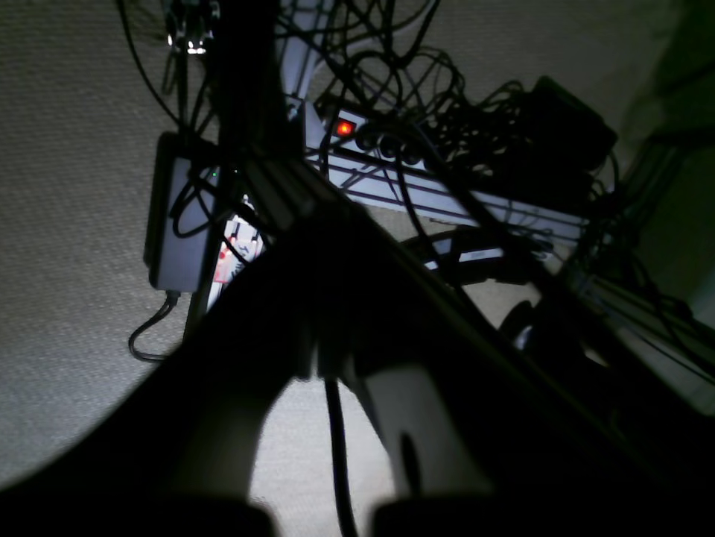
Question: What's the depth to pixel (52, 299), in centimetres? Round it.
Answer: 59 cm.

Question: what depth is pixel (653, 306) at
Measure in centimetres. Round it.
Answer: 84 cm.

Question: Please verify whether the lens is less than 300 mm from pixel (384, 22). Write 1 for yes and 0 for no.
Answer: 0

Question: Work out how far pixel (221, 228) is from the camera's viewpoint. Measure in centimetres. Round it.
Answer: 56 cm.

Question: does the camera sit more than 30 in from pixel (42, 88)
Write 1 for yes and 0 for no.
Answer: 0

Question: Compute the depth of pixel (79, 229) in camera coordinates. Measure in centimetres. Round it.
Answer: 56 cm.

